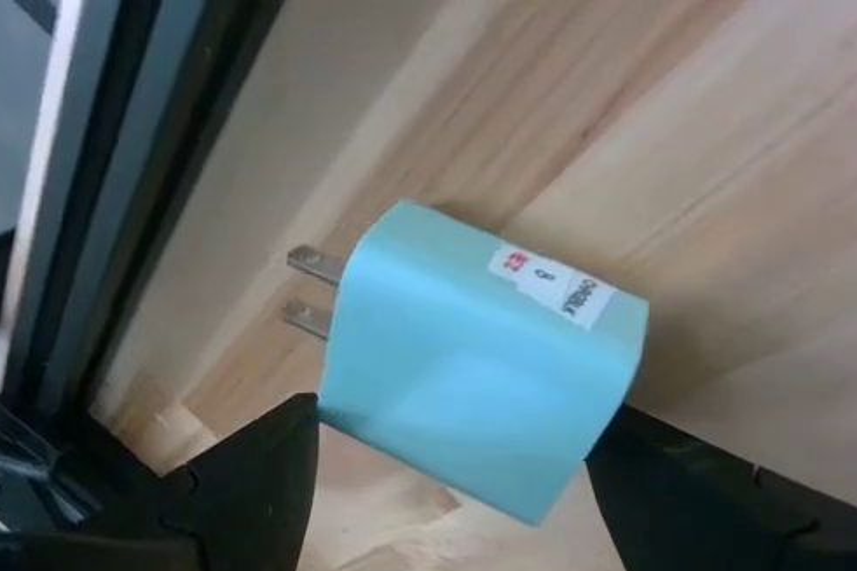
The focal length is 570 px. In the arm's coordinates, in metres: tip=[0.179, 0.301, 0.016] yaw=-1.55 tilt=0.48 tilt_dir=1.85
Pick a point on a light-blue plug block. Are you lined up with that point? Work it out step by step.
Light-blue plug block: at (477, 357)
Going straight down, the gripper lands at: (455, 418)
Gap right in the image ≈ 0.008 m
Gap up in the image ≈ 0.023 m
Image right, in the arm's axes = (cos(yaw), sin(yaw)) = (cos(-1.55), sin(-1.55)) = (0.021, -1.000)
Image up, in the arm's axes = (-sin(yaw), cos(yaw)) = (1.000, 0.021)
Move = gap right * image right + gap up * image up = 0.008 * (0.021, -1.000) + 0.023 * (1.000, 0.021) = (0.023, -0.008) m
Goal = tip + move = (0.179, 0.301) + (0.023, -0.008) = (0.202, 0.293) m
Length of the move = sqrt(0.023^2 + (-0.008)^2) = 0.024 m
Lined up (within 0.02 m)? 0.024 >= 0.02, so no
